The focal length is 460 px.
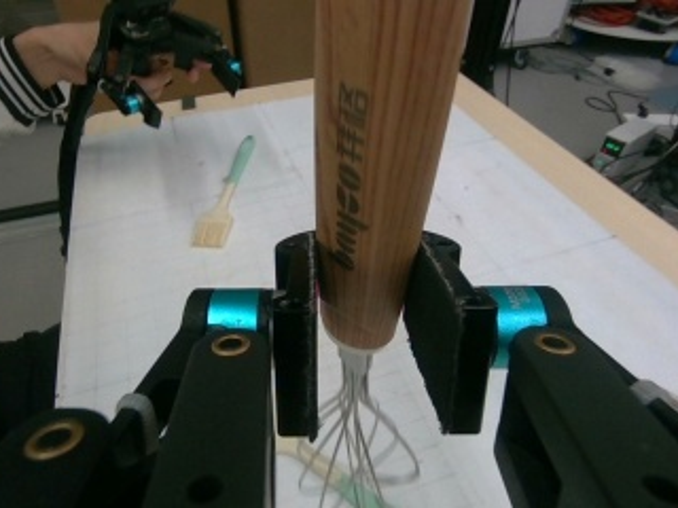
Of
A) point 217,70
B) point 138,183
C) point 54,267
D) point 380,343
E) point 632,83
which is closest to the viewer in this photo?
point 380,343

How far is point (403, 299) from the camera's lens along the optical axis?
10.8 cm

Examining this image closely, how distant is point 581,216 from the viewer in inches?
18.80

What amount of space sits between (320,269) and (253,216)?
1.251 feet

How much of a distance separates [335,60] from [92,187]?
51.8 centimetres

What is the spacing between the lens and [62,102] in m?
0.512

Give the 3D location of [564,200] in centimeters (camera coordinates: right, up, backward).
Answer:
(23.8, 5.7, -49.9)

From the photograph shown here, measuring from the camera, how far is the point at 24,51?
1.515 feet

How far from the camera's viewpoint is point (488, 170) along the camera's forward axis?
538 millimetres

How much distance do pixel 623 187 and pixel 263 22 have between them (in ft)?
4.720

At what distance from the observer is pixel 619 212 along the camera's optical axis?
0.493 meters

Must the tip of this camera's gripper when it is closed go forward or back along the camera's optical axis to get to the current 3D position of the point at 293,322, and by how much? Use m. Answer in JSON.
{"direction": "back", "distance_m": 0.036}

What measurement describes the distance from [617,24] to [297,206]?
104.93 inches

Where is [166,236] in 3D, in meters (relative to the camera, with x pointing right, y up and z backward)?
(-0.171, 0.018, -0.447)

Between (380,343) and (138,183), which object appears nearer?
(380,343)

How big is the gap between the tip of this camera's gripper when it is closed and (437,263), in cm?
2.9

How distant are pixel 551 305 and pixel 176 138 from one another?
58.3 cm

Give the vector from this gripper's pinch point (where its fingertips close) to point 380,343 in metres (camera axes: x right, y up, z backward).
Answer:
(0.007, -0.016, -0.004)

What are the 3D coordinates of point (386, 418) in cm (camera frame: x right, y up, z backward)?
(3.1, -10.9, -30.7)

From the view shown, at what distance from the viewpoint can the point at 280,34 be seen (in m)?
1.839

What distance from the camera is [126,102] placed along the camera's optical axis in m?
0.407

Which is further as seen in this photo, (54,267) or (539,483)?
(54,267)

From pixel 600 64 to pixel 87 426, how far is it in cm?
283.6

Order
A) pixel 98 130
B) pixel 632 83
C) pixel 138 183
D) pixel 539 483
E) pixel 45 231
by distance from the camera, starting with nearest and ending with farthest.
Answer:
pixel 539 483
pixel 138 183
pixel 98 130
pixel 45 231
pixel 632 83

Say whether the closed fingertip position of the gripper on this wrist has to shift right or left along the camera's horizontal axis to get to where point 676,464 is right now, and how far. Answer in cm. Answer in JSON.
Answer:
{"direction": "right", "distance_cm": 3.1}

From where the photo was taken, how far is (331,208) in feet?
0.285
